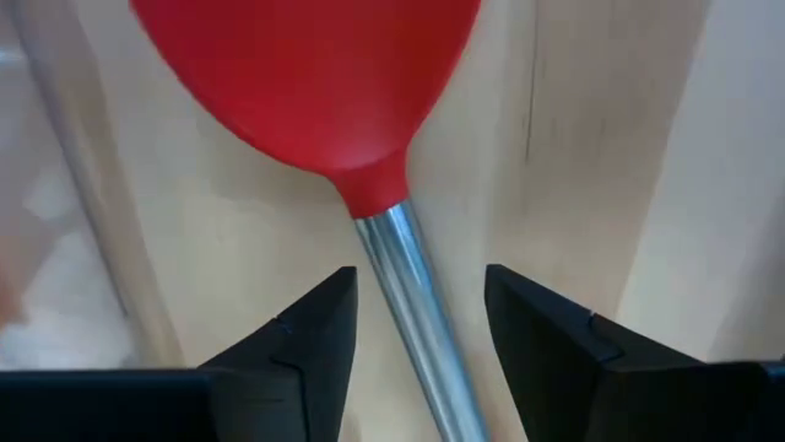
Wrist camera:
**Question:** Find the offset of the red-headed steel-handled spatula at x=331, y=100 from the fingertip point, expressed in the gripper frame. I need it in inches. Round it. Number only. Count right and down and forward as positive.
**Answer:** [-1, -2, 0]

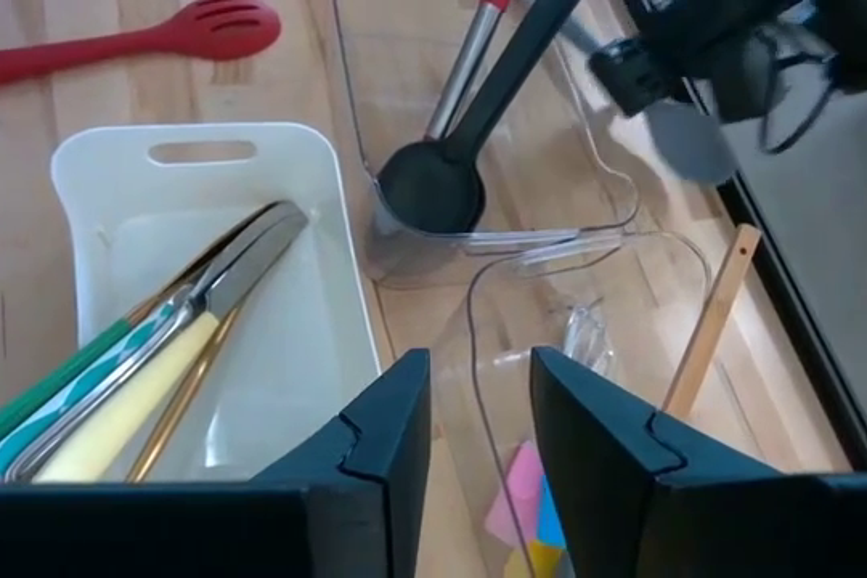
**Question:** Find the offset of the green-handled utensil at x=26, y=408 from the fingertip point, expressed in the gripper frame. I need it in inches. Round it. Number only. Use signs: + is right and down and forward.
**Answer:** [-7, 3, 3]

